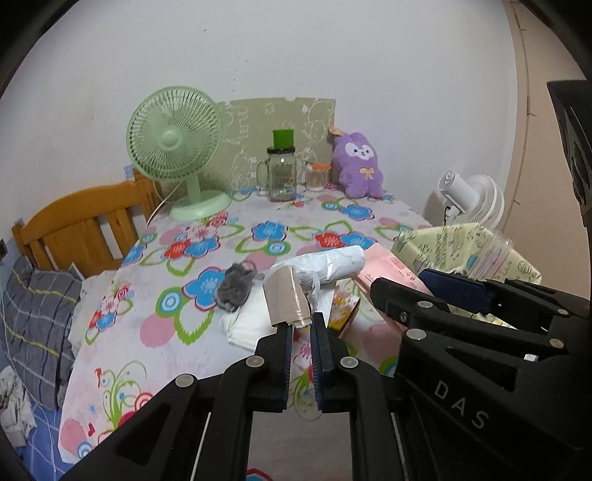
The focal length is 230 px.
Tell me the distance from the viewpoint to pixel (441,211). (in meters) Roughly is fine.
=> 0.88 meters
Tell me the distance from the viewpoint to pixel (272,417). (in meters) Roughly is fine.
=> 0.17 meters
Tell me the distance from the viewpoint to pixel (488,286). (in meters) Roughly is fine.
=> 0.10 meters
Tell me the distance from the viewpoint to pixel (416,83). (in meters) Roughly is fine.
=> 0.54 meters
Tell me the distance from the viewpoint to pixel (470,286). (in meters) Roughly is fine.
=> 0.10 meters
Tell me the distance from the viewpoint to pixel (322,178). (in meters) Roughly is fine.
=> 0.63 meters
